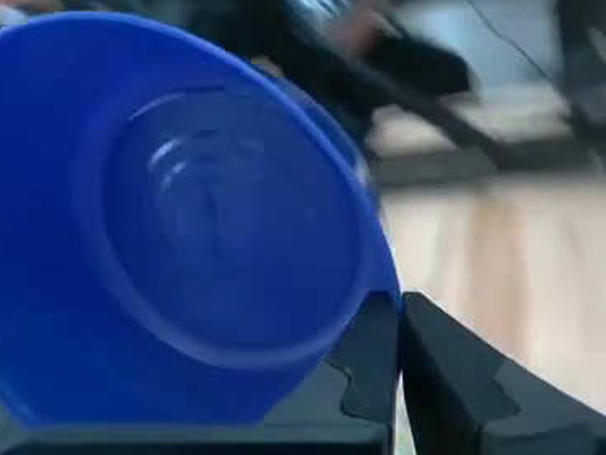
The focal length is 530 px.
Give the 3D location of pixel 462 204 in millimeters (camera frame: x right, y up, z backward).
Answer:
(194, 28, -635)

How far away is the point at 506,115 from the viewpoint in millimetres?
695

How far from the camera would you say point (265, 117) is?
0.136m

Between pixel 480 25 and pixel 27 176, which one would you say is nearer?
pixel 27 176

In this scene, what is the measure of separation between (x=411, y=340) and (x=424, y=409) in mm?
11

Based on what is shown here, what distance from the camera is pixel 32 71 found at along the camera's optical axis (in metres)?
0.127

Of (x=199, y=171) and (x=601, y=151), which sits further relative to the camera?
(x=601, y=151)

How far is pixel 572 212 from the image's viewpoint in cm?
55.4

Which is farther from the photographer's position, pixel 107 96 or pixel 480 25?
pixel 480 25

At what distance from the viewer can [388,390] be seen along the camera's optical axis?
6.6 cm

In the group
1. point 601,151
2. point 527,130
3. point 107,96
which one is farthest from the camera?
point 527,130

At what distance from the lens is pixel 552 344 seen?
460 mm

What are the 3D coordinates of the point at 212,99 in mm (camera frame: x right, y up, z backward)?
(-23, 33, -140)

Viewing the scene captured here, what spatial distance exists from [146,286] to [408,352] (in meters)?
0.097

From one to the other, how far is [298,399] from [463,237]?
1.849 feet

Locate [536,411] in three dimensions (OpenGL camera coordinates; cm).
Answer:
(2.7, -2.1, -5.9)

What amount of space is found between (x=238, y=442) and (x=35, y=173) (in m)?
0.134

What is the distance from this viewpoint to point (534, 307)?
493mm

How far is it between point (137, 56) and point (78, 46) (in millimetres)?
13

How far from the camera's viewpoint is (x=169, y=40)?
0.116 m

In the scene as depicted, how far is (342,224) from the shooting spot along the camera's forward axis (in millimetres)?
138

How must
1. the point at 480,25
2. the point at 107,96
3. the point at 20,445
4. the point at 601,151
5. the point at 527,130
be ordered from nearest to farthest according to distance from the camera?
the point at 20,445
the point at 107,96
the point at 601,151
the point at 527,130
the point at 480,25

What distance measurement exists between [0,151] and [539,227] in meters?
0.536
